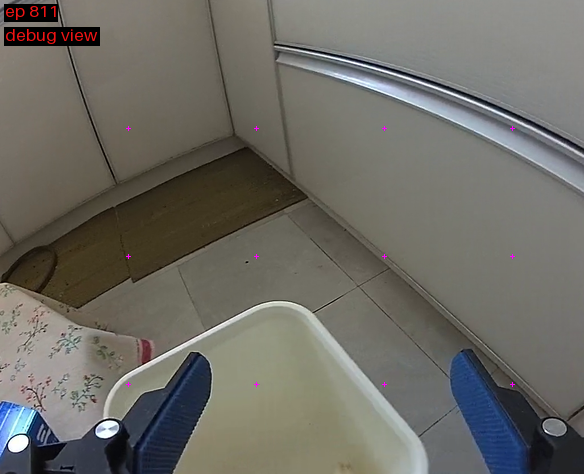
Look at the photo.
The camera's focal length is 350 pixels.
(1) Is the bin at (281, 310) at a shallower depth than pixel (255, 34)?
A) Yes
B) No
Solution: A
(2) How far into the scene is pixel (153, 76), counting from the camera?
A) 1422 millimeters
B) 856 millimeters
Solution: B
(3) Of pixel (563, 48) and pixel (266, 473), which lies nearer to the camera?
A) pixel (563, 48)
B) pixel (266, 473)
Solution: A
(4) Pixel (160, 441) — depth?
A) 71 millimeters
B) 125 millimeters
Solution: A
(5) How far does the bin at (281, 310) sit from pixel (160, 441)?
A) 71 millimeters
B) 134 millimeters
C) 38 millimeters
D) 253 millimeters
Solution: D
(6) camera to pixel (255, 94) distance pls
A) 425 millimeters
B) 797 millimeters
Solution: B
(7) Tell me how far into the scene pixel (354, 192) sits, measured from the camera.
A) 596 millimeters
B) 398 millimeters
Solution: A
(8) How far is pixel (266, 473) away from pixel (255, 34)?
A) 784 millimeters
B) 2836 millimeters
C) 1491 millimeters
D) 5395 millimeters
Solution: A
